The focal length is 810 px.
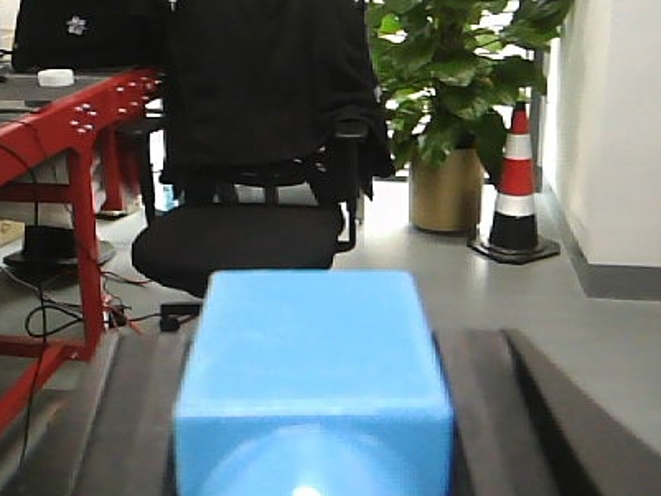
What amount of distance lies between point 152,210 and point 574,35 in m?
1.504

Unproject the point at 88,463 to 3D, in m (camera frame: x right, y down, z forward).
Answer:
(-0.024, 0.022, 0.085)

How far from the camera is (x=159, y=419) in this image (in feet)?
0.296

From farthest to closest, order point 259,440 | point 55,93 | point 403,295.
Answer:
point 55,93, point 403,295, point 259,440

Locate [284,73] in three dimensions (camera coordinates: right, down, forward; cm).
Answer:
(-12.4, -46.0, 213.2)

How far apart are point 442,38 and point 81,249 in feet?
4.602

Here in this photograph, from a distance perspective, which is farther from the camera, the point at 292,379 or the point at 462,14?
the point at 462,14

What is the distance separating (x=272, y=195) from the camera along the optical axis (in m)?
2.276

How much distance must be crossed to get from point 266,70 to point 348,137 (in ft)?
1.146

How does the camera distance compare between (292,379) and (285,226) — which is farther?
(285,226)

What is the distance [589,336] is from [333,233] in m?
0.794

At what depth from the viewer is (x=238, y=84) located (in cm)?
214.5

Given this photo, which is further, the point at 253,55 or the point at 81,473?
the point at 253,55

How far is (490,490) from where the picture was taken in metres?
0.083

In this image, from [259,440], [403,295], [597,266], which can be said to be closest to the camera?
[259,440]

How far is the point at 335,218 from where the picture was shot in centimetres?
211.8

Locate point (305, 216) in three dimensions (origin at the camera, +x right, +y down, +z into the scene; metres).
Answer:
(-0.066, -0.080, 2.112)

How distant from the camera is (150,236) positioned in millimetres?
1999

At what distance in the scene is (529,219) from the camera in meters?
2.783

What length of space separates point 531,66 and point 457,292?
0.772 meters

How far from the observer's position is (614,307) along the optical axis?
2462mm

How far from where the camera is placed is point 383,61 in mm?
2732
